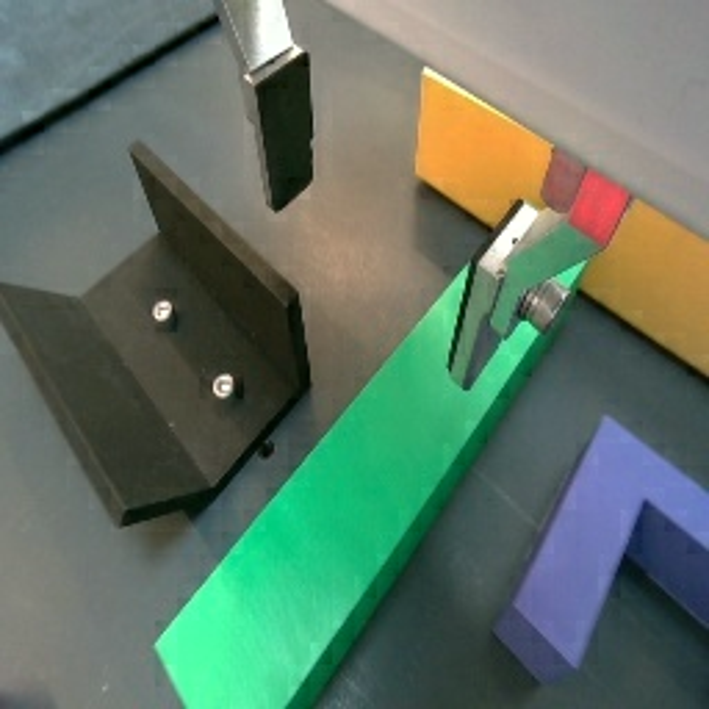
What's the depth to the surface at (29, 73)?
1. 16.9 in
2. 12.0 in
2.
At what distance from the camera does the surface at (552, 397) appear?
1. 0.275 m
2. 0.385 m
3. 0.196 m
3.
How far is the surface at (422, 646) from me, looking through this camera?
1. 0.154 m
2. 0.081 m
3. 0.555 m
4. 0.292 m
1.
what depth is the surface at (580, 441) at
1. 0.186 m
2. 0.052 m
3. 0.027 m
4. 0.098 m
1.
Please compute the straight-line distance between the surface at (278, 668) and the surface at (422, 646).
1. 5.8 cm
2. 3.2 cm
1.
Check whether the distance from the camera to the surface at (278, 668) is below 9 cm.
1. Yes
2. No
2.
